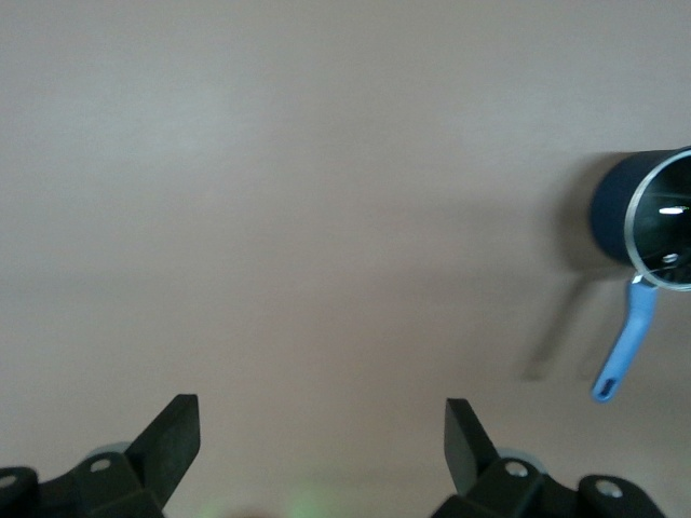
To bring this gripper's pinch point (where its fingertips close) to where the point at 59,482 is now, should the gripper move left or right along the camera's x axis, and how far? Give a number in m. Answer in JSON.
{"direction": "left", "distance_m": 0.063}

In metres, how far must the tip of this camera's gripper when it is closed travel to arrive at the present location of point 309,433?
0.515

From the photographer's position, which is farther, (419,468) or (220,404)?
(419,468)

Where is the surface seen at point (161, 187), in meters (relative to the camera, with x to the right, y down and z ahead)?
(-0.246, -0.100, 0.546)

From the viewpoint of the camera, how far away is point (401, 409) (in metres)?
0.635

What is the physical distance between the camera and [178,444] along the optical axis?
0.438ft

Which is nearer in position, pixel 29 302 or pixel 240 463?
pixel 29 302

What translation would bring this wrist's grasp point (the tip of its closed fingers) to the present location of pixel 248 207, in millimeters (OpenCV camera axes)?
(-123, -137, 392)

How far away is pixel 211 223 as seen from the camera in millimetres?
559

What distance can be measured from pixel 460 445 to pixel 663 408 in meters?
0.721

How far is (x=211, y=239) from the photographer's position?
564 mm

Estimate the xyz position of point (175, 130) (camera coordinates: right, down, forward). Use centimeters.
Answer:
(-22.1, -17.1, 53.1)

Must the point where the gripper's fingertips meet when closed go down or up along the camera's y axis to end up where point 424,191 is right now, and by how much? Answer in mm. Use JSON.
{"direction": "up", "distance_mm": 159}

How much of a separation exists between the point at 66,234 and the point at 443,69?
0.540 m

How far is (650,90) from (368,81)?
37.4cm

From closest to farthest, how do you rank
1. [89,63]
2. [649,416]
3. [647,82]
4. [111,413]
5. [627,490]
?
[627,490] < [89,63] < [647,82] < [111,413] < [649,416]

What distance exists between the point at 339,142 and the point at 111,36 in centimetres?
30.3

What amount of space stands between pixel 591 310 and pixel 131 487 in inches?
25.99

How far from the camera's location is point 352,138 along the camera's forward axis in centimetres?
54.4

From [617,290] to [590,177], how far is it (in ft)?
0.570

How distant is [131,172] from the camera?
0.540 m

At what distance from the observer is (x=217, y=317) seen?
59.0 centimetres

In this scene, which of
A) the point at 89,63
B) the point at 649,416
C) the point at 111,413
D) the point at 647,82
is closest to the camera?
the point at 89,63

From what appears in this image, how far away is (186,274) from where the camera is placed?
1.881 ft

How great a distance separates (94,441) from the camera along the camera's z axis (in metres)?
0.624

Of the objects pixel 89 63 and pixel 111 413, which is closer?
pixel 89 63

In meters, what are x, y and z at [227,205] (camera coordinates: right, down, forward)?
(-0.161, -0.077, 0.554)
